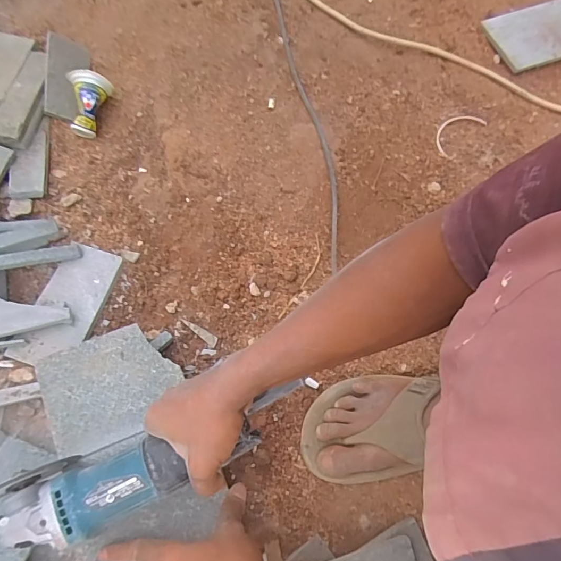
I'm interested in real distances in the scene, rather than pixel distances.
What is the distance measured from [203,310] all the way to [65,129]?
0.413 m

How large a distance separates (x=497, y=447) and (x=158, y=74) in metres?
0.763

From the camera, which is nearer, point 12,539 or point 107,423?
point 12,539

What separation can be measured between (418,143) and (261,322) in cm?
37.7

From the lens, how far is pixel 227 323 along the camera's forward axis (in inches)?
22.85

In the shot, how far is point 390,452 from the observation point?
17.99 inches

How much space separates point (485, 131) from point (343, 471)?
0.562m

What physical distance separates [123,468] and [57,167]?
20.04 inches

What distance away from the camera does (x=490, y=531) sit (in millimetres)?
128

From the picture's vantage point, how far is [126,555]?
1.282 feet

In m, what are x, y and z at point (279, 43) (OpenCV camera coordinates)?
(-0.002, -0.400, 0.723)

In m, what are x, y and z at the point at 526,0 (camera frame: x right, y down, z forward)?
(0.435, -0.495, 0.766)

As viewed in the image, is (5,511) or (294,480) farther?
(294,480)

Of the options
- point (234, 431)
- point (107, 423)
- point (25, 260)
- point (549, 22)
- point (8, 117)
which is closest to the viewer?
point (234, 431)

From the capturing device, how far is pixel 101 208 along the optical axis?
634 mm

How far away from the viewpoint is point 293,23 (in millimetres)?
755

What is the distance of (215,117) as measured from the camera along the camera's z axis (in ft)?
2.258

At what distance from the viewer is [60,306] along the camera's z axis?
57.0 cm

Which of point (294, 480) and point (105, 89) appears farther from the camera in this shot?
point (105, 89)

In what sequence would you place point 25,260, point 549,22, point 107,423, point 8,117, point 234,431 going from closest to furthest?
1. point 234,431
2. point 107,423
3. point 25,260
4. point 8,117
5. point 549,22

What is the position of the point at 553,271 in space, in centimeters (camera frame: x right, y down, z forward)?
(10.4, -0.3, 16.0)

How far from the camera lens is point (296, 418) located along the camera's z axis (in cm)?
53.1

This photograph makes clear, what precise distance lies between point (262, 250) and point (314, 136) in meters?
0.197
